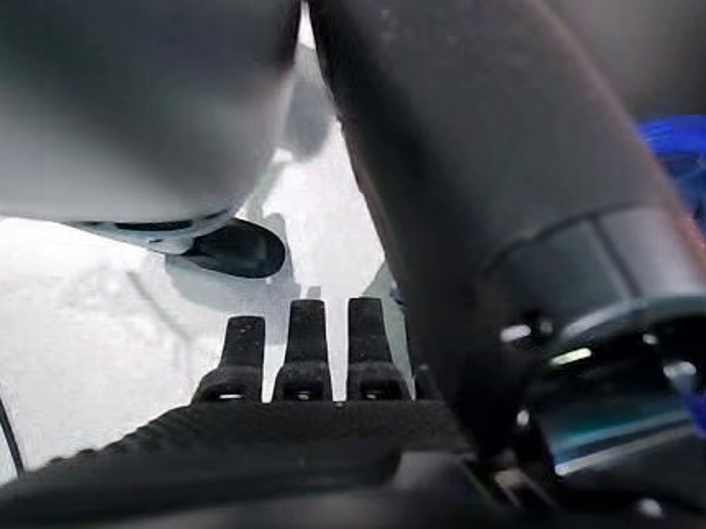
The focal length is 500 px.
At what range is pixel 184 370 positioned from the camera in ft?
2.047

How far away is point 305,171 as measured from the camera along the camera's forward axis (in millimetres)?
639

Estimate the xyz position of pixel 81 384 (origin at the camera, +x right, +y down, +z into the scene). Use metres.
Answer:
(-0.327, 0.145, 0.602)

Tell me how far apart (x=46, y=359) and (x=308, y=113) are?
17.17 inches

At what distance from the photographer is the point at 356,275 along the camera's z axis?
2.164ft

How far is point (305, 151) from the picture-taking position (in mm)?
638

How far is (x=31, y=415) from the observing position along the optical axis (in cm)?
59.4

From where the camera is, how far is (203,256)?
575mm

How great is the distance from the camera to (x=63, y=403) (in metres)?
0.600

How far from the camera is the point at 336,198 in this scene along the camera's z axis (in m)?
0.649

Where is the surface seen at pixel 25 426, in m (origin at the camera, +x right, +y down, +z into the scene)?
(-0.389, 0.193, 0.593)

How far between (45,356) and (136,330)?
10.7 centimetres

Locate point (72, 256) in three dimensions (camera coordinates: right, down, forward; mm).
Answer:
(-331, -10, 593)

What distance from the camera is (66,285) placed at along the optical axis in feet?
1.946
